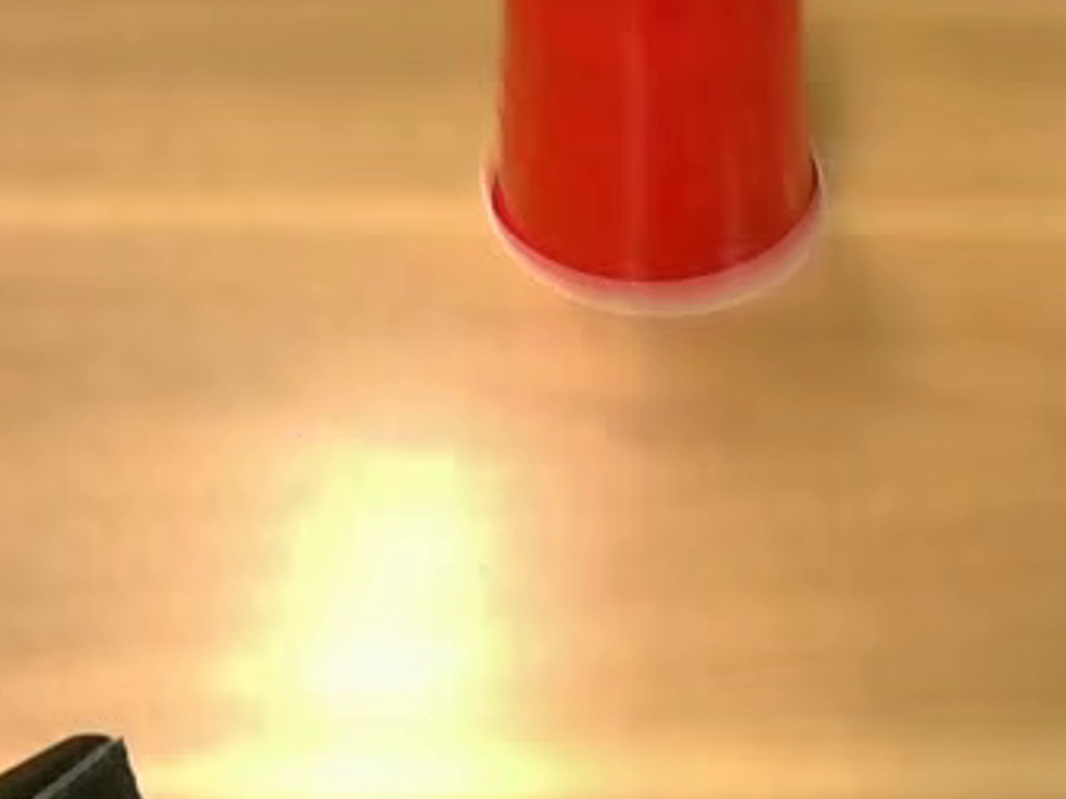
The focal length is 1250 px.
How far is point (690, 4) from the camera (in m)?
0.277
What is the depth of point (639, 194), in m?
0.310
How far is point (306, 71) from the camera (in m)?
0.388
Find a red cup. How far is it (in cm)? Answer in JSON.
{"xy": [655, 179], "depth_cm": 30.7}
